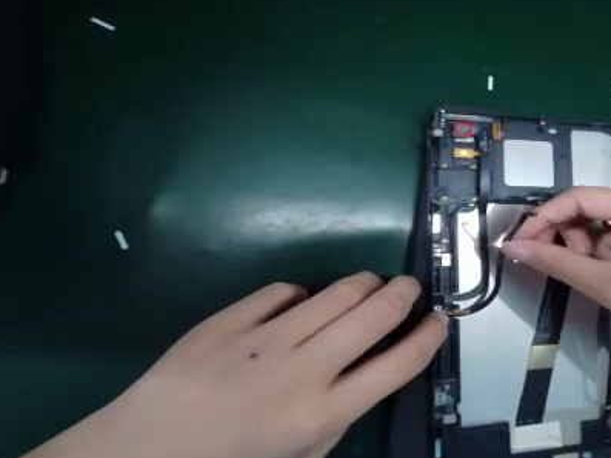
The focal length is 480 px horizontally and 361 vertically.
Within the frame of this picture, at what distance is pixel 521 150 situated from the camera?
220 mm

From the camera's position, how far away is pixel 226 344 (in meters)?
0.180

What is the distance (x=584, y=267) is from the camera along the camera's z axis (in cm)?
16.2

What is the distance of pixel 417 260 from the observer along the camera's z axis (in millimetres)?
223

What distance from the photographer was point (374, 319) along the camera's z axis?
0.174 metres

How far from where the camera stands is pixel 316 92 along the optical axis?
0.822ft

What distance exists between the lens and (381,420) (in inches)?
8.83
